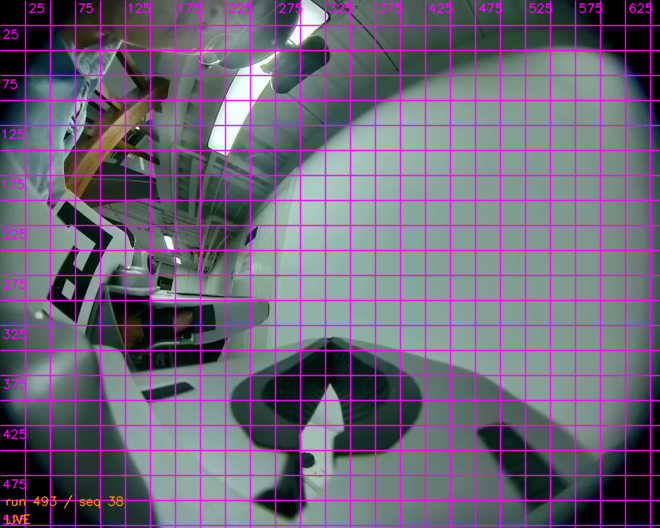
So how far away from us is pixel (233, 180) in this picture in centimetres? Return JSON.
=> {"result_cm": 125.9}
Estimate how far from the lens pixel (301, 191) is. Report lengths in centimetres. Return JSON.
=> {"result_cm": 83.9}
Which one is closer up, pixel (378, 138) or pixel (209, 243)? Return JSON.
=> {"result": "pixel (378, 138)"}
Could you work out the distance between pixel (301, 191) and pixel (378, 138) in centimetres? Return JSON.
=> {"result_cm": 49.6}
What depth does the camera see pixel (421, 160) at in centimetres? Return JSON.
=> {"result_cm": 37.2}
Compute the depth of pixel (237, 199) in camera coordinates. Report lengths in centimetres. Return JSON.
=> {"result_cm": 152.2}
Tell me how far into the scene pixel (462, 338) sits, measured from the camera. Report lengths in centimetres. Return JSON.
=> {"result_cm": 22.3}
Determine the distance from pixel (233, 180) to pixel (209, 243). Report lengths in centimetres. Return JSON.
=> {"result_cm": 124.5}
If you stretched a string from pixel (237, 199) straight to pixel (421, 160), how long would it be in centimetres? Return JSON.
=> {"result_cm": 178.0}
